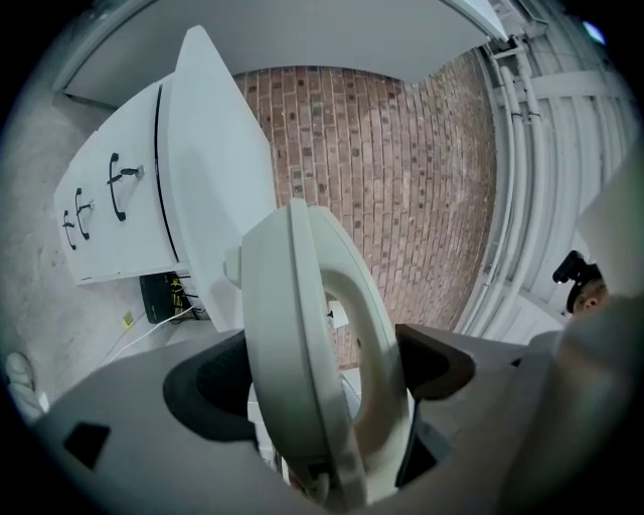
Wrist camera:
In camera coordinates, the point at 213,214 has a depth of 172 millimetres.
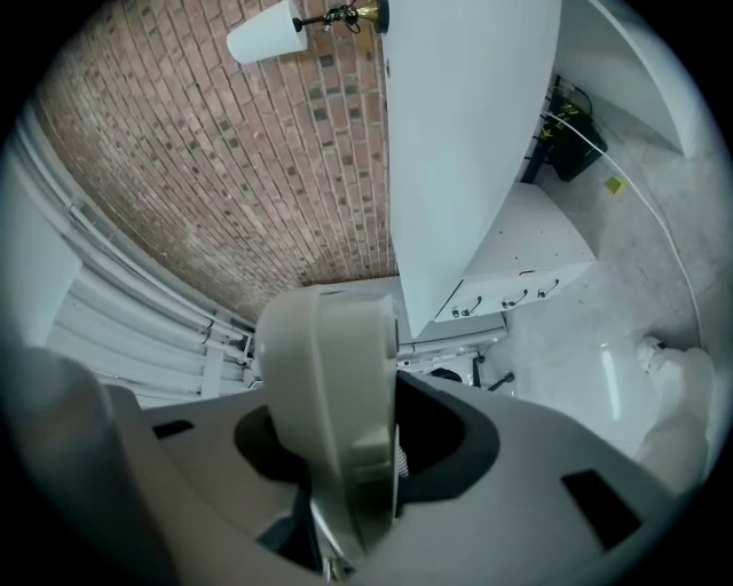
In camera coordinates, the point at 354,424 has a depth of 62 millimetres.
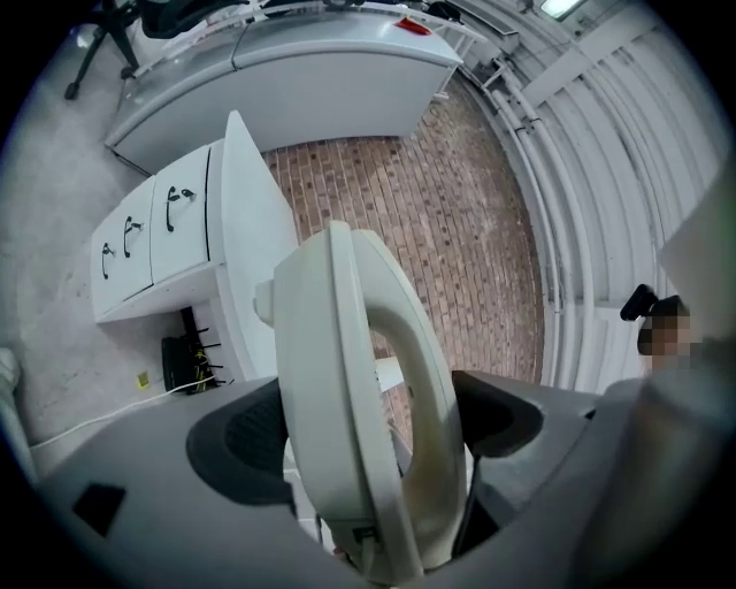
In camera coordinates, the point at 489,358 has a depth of 1045 millimetres.
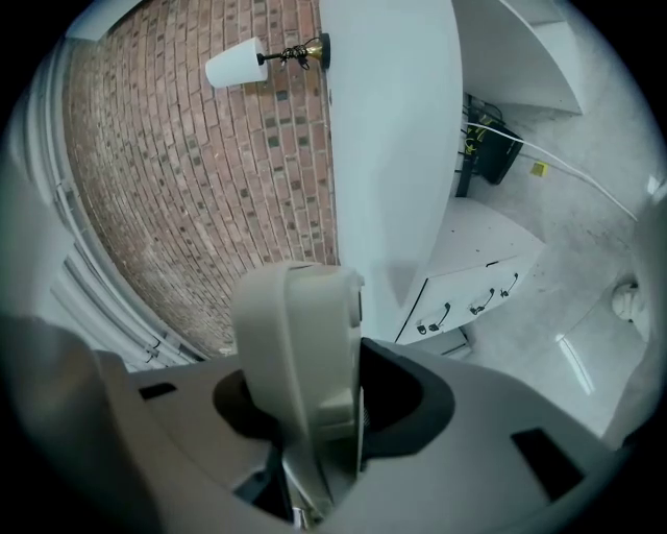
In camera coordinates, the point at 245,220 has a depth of 681 millimetres.
